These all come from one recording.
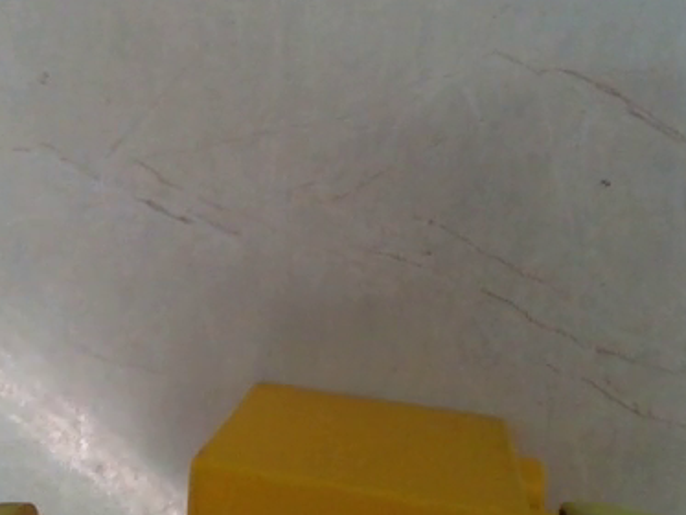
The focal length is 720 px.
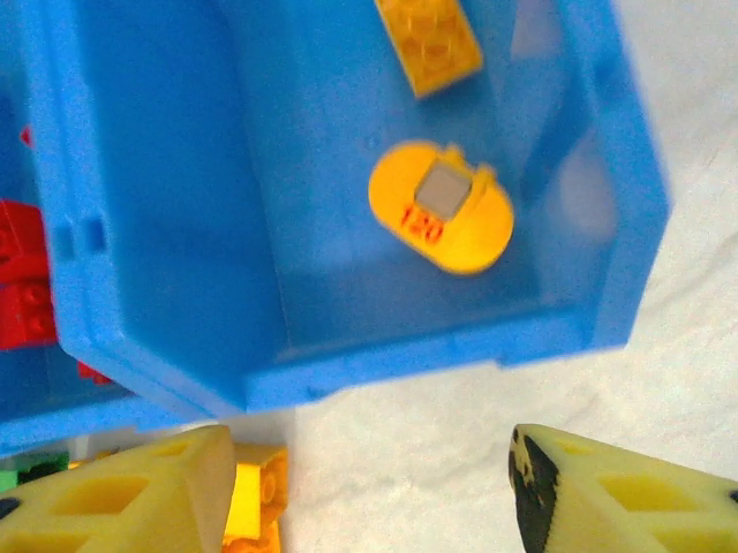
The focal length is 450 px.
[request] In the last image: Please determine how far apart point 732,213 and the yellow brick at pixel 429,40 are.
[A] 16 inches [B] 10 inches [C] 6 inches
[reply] [C] 6 inches
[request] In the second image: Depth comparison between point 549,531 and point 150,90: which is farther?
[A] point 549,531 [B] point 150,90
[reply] [B] point 150,90
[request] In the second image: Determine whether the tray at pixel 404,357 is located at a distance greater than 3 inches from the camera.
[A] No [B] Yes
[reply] [B] Yes
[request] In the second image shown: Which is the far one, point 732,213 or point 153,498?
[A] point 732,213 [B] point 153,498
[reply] [A] point 732,213
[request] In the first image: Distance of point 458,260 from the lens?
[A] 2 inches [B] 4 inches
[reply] [B] 4 inches
